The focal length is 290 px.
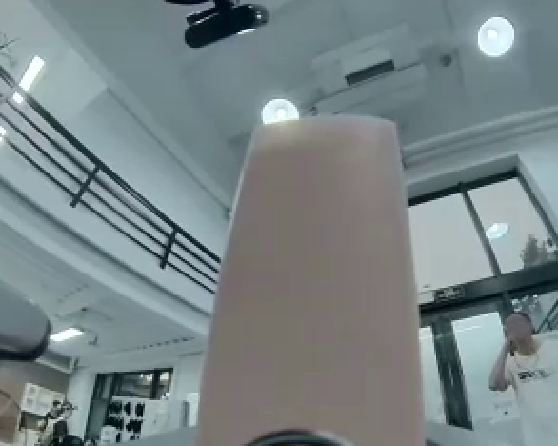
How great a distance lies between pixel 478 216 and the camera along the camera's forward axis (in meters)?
3.425

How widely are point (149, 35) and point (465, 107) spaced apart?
16.300 feet

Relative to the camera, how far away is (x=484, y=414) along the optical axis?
6.382 feet

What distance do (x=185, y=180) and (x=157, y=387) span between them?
373.5 centimetres

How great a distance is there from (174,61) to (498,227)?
5387mm

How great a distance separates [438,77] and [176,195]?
4.375 meters

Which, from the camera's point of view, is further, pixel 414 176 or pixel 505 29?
pixel 414 176

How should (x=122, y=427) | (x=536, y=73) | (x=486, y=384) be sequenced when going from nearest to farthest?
(x=486, y=384) < (x=536, y=73) < (x=122, y=427)

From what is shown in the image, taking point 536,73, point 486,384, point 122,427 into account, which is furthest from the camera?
point 122,427

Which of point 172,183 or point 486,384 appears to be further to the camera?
point 172,183

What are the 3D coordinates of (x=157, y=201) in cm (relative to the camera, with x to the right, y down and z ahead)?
(-168.8, -33.0, 399.4)

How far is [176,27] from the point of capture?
4.038 meters

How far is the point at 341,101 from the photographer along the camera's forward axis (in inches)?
155.34

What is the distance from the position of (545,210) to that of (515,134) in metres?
1.271

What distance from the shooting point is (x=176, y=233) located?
396.1cm

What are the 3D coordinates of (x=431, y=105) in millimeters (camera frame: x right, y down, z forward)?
(2405, -2018, 4250)

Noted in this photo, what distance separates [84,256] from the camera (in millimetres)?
2645

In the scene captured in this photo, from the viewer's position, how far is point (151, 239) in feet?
11.358

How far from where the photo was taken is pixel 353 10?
3.654 m

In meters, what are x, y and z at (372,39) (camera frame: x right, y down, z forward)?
(1.092, -2.399, 3.348)

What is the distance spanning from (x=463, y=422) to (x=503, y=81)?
4.857 m

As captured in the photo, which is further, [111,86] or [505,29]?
[111,86]

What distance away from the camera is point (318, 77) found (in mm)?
3841
